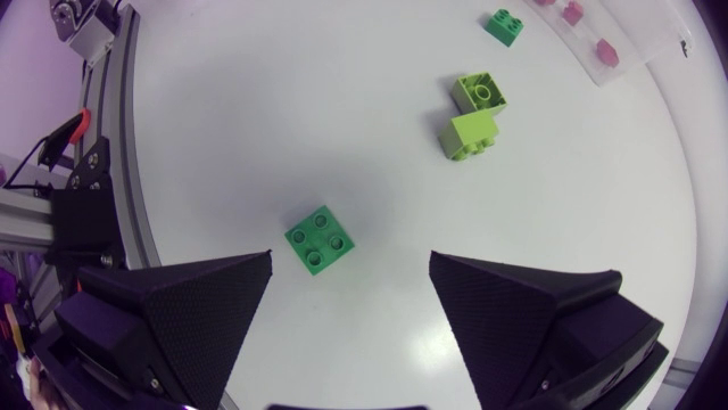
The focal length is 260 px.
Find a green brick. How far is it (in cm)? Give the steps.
Location: (320, 240)
Opposite edges: (298, 256), (339, 225)
Size in pixels = √((339 - 298)² + (256 - 225)²) = 51 px
True size ≈ 3.2 cm
Distance from the camera = focal length × true size / size in pixels = 260 × 3.2 / 51 = 16.3 cm
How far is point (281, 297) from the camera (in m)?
0.165
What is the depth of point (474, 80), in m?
0.172
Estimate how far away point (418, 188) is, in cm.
17.6
